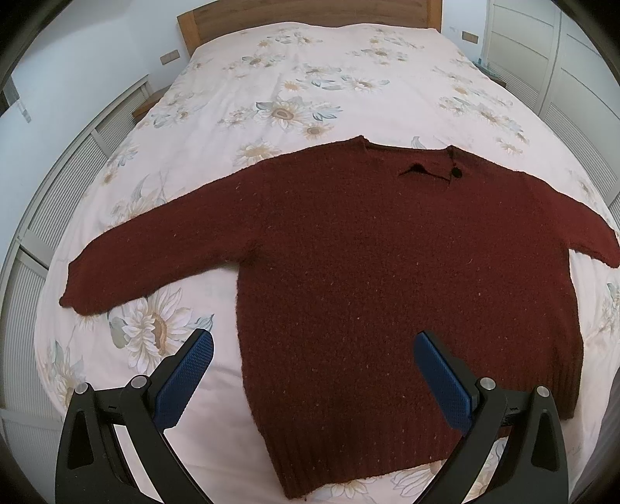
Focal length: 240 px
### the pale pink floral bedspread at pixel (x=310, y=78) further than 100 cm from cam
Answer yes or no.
No

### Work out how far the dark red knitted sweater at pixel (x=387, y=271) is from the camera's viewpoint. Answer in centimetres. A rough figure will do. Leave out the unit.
25

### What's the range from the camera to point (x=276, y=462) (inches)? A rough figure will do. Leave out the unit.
7

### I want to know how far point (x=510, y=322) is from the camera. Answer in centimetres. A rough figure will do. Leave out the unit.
21

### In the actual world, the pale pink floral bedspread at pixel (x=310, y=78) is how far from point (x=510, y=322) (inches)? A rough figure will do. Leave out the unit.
31

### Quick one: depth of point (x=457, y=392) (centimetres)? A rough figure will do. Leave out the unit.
6

